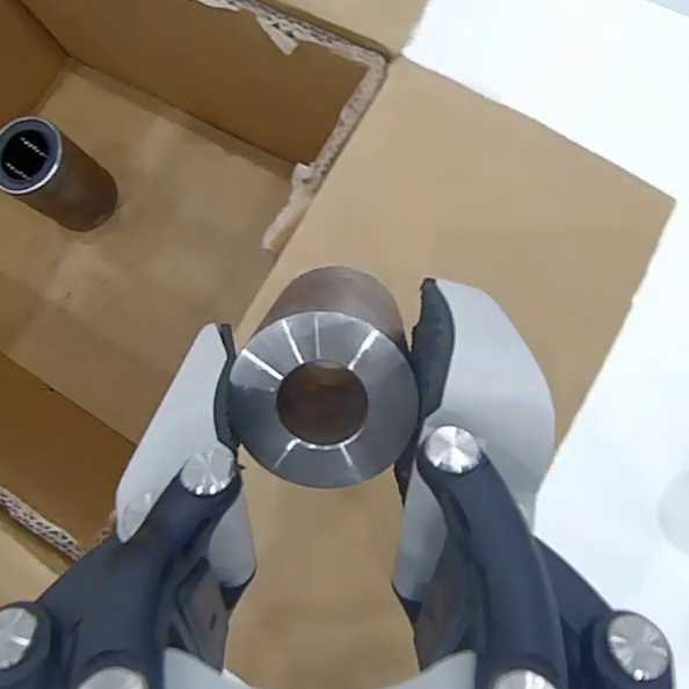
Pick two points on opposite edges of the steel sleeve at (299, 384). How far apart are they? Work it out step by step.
Physical size ≈ 3.4 cm
Endpoints: (229, 401), (407, 359)
Apparent size = √((407 − 229)² + (401 − 359)²) = 183 px
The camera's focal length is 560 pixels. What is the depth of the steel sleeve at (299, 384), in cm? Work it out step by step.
Distance = focal length × physical size / apparent size = 560 × 3.4 / 183 = 10.4 cm
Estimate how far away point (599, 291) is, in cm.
19.3
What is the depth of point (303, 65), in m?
0.249
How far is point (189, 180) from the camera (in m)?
0.389
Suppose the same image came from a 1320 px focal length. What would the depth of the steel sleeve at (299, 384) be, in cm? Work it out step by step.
Distance = focal length × physical size / apparent size = 1320 × 3.4 / 183 = 24.5 cm
